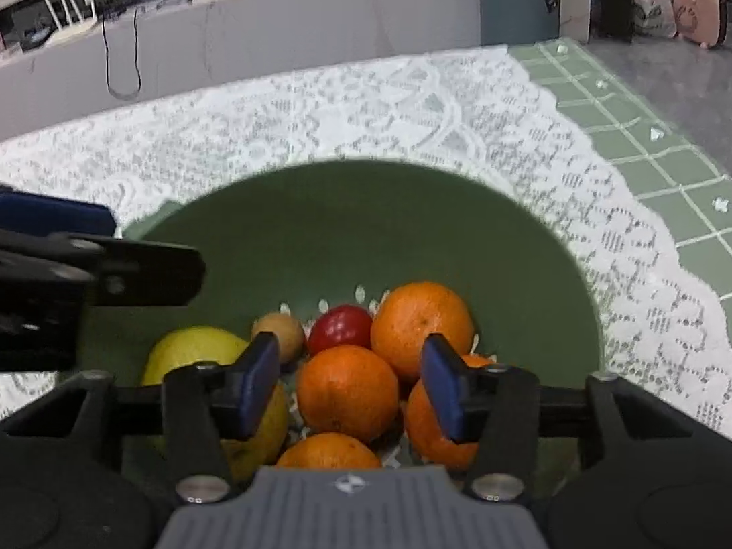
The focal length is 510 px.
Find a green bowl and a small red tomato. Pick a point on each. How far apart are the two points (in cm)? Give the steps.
Green bowl: at (305, 234), depth ≈ 25.3 cm
Small red tomato: at (346, 325), depth ≈ 23.1 cm
Gap across the image ≈ 4.6 cm
Depth gap = 25.3 − 23.1 = 2.2 cm
Distance = √(gap across the image² + depth gap²) = √(4.6² + 2.2²) = 5.1 cm
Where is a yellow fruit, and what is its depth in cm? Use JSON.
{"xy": [290, 331], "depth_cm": 23.7}
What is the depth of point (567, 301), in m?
0.170
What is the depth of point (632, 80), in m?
1.336
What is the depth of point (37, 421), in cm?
6.7
